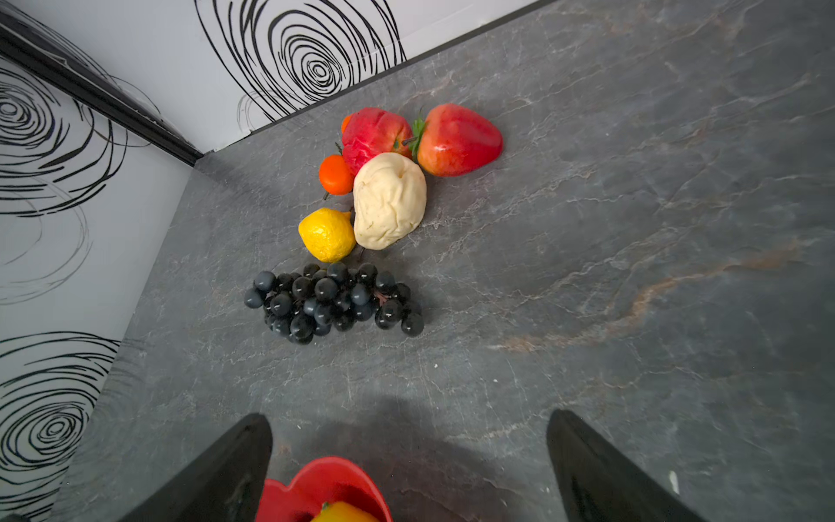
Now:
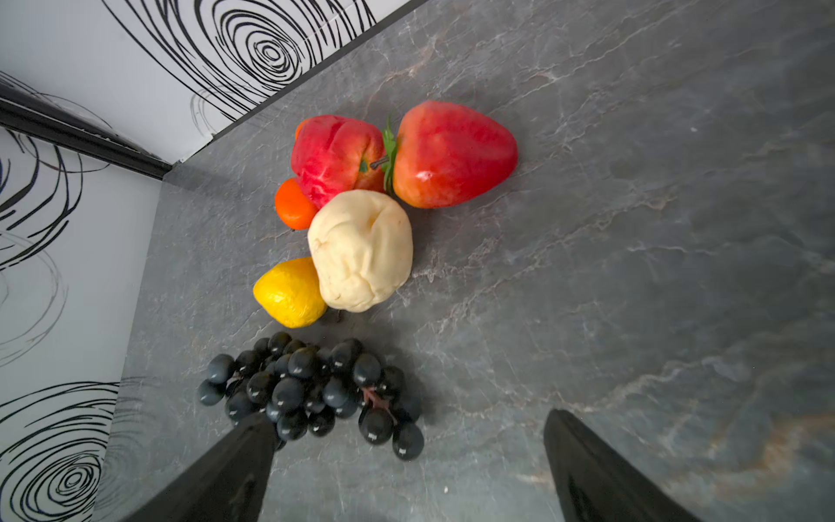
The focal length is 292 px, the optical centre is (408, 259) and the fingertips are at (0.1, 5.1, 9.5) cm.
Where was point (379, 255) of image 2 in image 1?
[406, 193]
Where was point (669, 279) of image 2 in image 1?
[589, 216]
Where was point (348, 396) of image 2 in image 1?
[369, 297]
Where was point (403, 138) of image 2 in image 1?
[429, 123]
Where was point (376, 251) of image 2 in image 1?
[404, 190]
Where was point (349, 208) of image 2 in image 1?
[389, 159]
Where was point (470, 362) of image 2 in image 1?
[460, 278]
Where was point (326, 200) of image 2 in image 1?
[368, 160]
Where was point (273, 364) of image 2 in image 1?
[309, 279]
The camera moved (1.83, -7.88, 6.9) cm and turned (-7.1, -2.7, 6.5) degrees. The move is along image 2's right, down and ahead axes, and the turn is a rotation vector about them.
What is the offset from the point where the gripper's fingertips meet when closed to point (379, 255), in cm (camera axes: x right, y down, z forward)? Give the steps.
In image 1: (406, 193)
Lens distortion: small
Corrected for the turn = (406, 193) rotated by (7.1, 2.7, -6.5) degrees = (410, 154)
Shift in y = 154 - 255 = -101 px
Pixels from centre = 154 - 259 = -105 px
Depth = (focal length * move down - pixels from centre * move ahead) / shift = (292 * (-7.88) - (-105) * 6.9) / (-101) = (-2300.96 - (-724.5)) / (-101) = -1576.46 / (-101) = 15.6 cm
Right of the camera = (x - centre x) * depth / focal length = (379 - 408) * 15.6 / 292 = -1.5 cm
Down from the camera = (y - centre y) * depth / focal length = (255 - 259) * 15.6 / 292 = -0.2 cm
From the fingertips = (right, down, depth) - fingertips = (-1.5, -0.2, 15.6) - (0.1, 5.1, 9.5) = (-1.6, -5.3, 6.1) cm
Between the fingers? no
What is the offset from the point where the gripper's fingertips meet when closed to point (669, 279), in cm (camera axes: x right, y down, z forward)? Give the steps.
In image 1: (589, 216)
Lens distortion: small
Corrected for the turn = (589, 216) rotated by (7.1, 2.7, -6.5) degrees = (606, 154)
Shift in y = 154 - 279 = -125 px
Pixels from centre = 154 - 259 = -105 px
Depth = (focal length * move down - pixels from centre * move ahead) / shift = (292 * (-7.88) - (-105) * 6.9) / (-125) = (-2300.96 - (-724.5)) / (-125) = -1576.46 / (-125) = 12.6 cm
Right of the camera = (x - centre x) * depth / focal length = (669 - 408) * 12.6 / 292 = 11.3 cm
Down from the camera = (y - centre y) * depth / focal length = (279 - 259) * 12.6 / 292 = 0.9 cm
From the fingertips = (right, down, depth) - fingertips = (11.3, 0.9, 12.6) - (0.1, 5.1, 9.5) = (11.2, -4.2, 3.1) cm
Between the fingers? no
